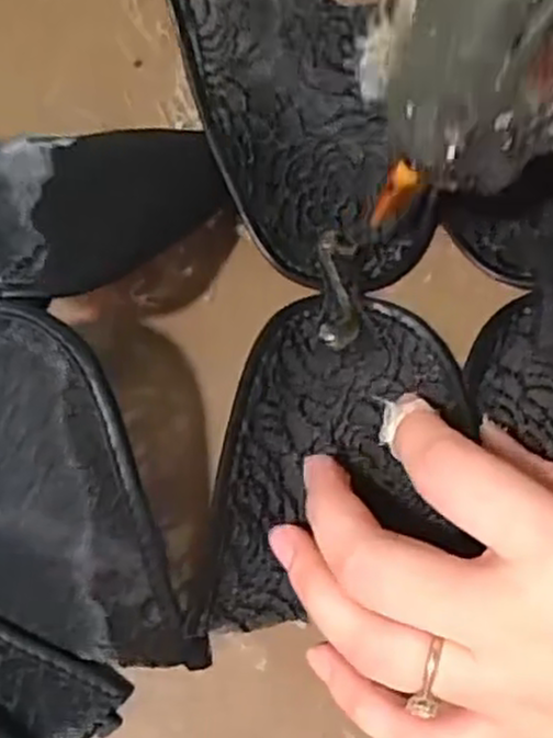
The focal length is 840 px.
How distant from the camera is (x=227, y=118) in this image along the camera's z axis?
287mm

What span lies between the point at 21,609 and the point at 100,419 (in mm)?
60

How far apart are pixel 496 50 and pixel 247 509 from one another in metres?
0.14

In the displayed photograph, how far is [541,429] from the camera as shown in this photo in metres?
0.26

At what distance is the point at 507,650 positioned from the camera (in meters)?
0.19

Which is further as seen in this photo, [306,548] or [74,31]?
[74,31]

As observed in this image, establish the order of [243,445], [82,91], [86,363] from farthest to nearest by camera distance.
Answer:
[82,91] > [243,445] > [86,363]

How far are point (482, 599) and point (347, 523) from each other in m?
0.04

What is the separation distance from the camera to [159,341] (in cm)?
27.9

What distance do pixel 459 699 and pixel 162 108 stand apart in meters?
0.22

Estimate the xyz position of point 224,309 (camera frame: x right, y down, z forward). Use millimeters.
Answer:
(-16, -18, 280)

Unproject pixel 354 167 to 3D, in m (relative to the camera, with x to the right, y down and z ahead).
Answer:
(0.027, -0.065, 0.289)

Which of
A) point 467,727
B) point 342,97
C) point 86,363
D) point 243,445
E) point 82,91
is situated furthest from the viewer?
point 82,91

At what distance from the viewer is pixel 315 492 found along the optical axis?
0.758 feet

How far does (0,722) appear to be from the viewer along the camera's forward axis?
0.22 m

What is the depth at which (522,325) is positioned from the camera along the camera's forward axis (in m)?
0.27

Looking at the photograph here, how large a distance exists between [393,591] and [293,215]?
13.5cm

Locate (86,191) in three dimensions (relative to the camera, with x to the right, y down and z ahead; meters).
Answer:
(-0.054, -0.050, 0.261)

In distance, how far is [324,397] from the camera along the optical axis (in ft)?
0.88

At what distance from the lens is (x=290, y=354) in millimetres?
271

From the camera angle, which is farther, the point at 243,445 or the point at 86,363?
the point at 243,445

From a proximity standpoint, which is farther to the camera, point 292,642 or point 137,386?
point 137,386

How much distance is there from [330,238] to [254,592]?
0.389ft
